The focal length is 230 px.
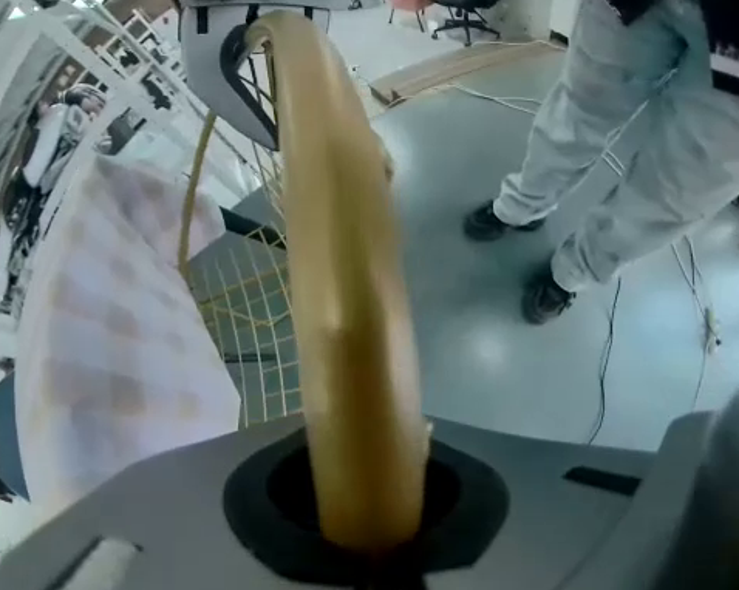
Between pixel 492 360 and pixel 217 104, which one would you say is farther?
pixel 492 360

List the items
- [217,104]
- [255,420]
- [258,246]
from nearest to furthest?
[217,104] → [255,420] → [258,246]

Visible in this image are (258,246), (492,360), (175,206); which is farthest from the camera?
(258,246)

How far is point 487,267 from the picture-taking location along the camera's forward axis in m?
0.764

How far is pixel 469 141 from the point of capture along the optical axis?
883mm

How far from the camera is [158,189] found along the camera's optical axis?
10.55 inches

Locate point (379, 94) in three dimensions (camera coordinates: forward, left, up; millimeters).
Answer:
(1386, -98, 1451)

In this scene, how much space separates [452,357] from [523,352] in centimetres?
23.6

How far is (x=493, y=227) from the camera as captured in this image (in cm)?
72.9

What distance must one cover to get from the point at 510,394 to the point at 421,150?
1.008 metres

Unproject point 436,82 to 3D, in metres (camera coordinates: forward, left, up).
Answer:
(1.069, -0.419, 1.242)

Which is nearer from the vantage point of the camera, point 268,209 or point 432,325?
point 432,325

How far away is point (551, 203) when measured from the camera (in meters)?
0.556

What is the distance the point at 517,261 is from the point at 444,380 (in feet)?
1.559

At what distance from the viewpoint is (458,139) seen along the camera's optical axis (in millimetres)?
895

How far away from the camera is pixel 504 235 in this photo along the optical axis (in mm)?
772

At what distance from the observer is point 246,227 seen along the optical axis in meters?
0.504

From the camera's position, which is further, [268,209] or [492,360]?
[268,209]

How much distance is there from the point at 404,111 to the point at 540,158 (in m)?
0.808

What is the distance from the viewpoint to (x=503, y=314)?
2.375 ft

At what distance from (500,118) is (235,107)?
4.149ft

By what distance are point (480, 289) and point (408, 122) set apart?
0.854 metres

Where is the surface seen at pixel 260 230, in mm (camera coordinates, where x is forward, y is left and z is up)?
(541, 274, 163)
